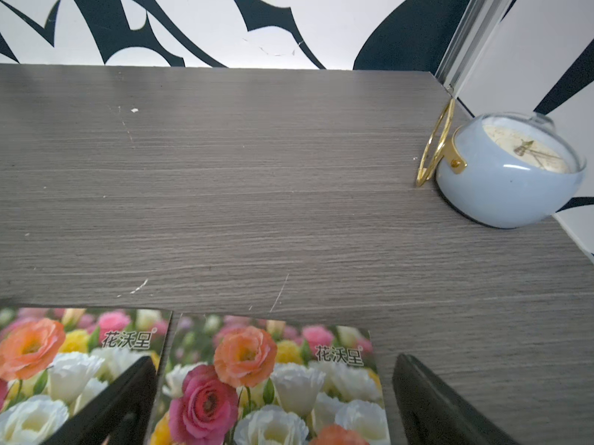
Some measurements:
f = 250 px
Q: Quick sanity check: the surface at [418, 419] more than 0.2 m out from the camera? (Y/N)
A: N.
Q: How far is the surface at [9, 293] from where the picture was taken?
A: Looking through the camera, the surface at [9, 293] is about 14.6 cm away.
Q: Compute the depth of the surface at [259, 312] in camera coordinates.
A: The z-distance from the camera to the surface at [259, 312] is 15.4 cm.
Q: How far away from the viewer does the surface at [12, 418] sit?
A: The z-distance from the camera to the surface at [12, 418] is 11.2 cm.
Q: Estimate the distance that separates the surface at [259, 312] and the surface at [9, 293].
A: The surface at [9, 293] lies at a distance from the surface at [259, 312] of about 16.0 cm.
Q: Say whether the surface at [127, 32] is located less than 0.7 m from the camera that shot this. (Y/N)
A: Y.
